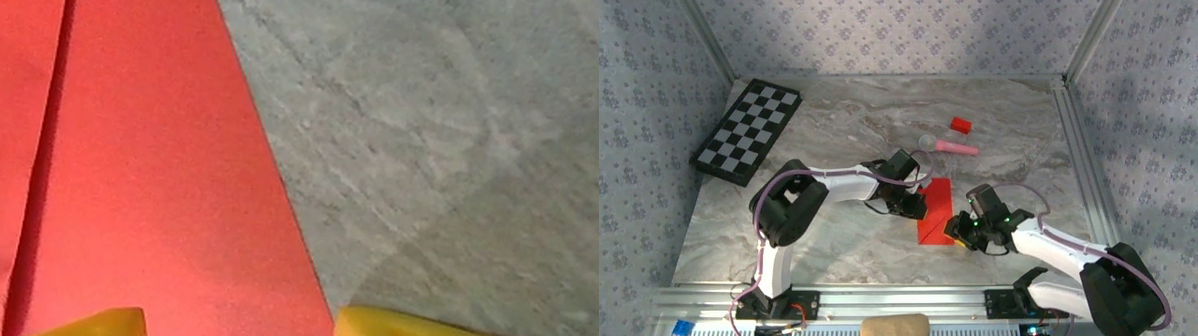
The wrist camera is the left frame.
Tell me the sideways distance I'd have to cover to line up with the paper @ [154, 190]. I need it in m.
Left 0.014 m.

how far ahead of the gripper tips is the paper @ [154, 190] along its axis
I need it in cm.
1.7 cm.

